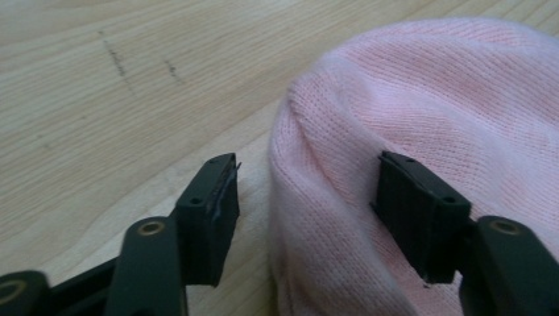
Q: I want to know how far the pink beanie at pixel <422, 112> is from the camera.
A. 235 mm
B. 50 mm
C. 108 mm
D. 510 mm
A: C.
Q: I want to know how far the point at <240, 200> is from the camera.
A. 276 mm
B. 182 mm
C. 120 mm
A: C.
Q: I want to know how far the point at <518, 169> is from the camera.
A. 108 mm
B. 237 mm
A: A.
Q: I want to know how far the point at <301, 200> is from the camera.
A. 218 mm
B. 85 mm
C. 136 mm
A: B.
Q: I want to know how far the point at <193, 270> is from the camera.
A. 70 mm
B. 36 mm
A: A.
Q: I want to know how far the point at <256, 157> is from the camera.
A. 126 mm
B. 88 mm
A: A.
